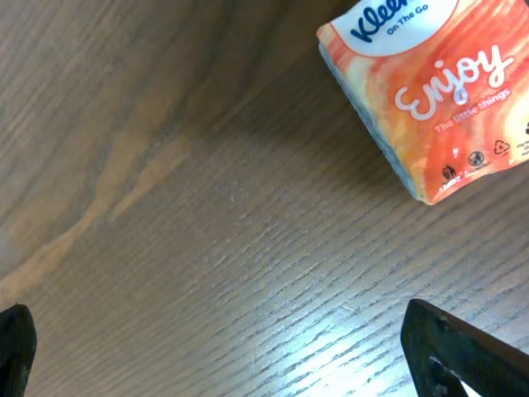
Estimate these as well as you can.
Question: Please say whether the crinkly orange-and-white plastic packet at (451, 68) lies to the right of the robot's hand.
Answer: yes

Question: What's the depth of the crinkly orange-and-white plastic packet at (451, 68) in this frame? Tell me briefly.
Answer: Close to 11.0 cm.

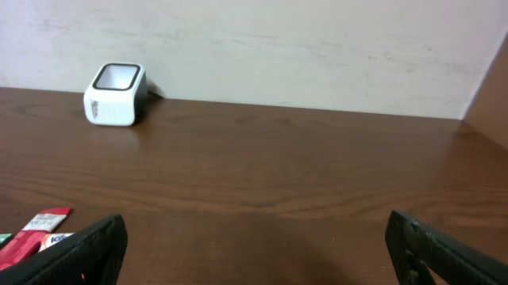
Question: Please say whether the red packet at (21, 246) lies to the right of the robot's hand.
Answer: no

Question: What's the depth of the red packet at (21, 246) in this frame? Tell me briefly.
Answer: Close to 24.8 cm.

